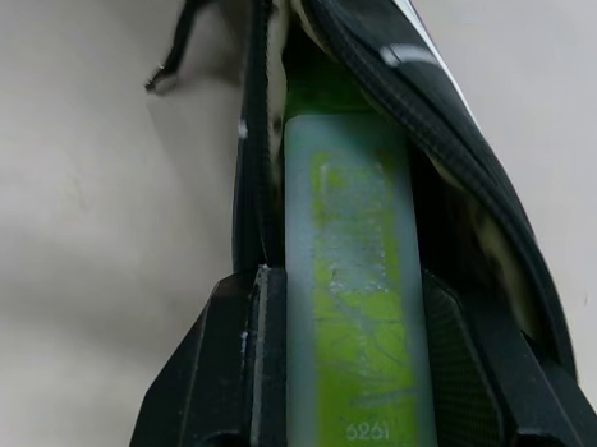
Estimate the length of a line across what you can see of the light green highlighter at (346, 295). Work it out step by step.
Actual span ~ 2.2 cm
Opposite edges: (287, 298), (421, 292)
Span in the image = sqrt((421 - 287)**2 + (298 - 292)**2) = 134 px
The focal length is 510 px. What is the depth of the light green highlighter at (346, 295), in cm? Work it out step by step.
Depth = focal length * actual span / span in the image = 510 * 2.2 / 134 = 8.4 cm
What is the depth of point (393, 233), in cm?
8.6
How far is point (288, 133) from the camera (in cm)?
9.3
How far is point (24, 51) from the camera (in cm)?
13.7
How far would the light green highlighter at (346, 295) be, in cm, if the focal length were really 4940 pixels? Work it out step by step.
Depth = focal length * actual span / span in the image = 4940 * 2.2 / 134 = 81.1 cm
